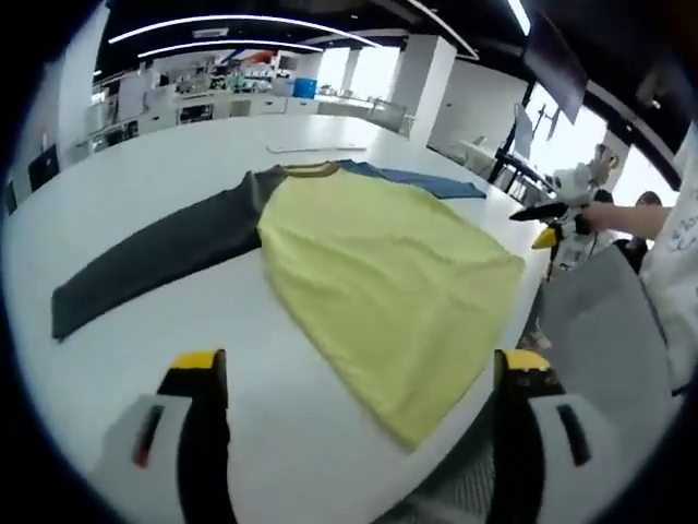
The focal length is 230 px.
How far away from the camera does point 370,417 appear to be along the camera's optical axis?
13.7 centimetres

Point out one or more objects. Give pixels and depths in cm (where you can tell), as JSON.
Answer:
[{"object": "white table", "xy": [132, 359]}, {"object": "sleeve", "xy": [147, 255]}, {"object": "yellow garment", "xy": [386, 278], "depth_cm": 24.6}, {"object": "bench", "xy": [141, 338]}]

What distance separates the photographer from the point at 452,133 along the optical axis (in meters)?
4.400

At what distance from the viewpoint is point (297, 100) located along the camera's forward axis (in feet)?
6.711

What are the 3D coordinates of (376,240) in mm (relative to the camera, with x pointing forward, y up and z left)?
(293, 19, -23)

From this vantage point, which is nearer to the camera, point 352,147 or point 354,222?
point 354,222

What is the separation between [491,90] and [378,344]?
556.6 centimetres

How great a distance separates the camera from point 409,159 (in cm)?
67.2

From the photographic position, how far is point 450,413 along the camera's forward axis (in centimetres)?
14.5

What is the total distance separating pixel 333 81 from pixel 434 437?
23.883 ft

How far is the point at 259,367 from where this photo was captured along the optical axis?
146 mm

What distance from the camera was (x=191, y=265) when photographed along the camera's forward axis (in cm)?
19.3

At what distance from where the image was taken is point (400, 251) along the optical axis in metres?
0.288

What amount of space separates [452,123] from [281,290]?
553.6cm

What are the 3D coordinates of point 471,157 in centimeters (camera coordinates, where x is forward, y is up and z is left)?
(218.5, 108.8, -126.5)

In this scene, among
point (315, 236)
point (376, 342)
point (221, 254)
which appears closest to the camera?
point (376, 342)

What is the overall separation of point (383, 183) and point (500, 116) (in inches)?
198.96

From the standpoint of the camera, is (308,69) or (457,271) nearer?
(457,271)
